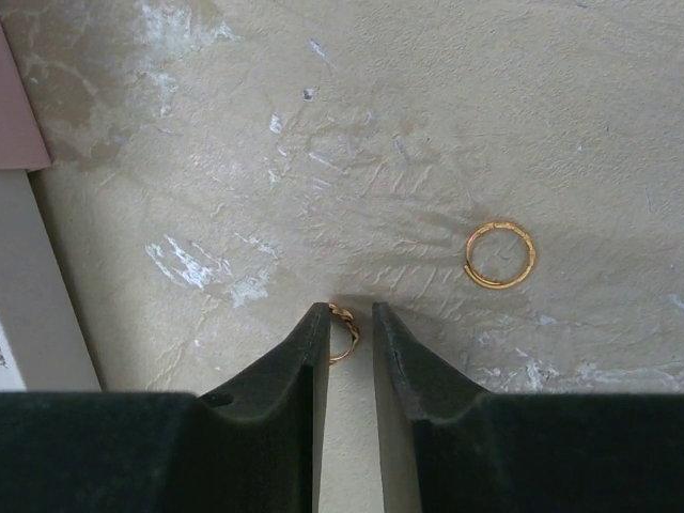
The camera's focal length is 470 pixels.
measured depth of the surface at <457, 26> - 0.13m
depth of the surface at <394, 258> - 0.15m
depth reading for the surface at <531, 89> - 0.13m
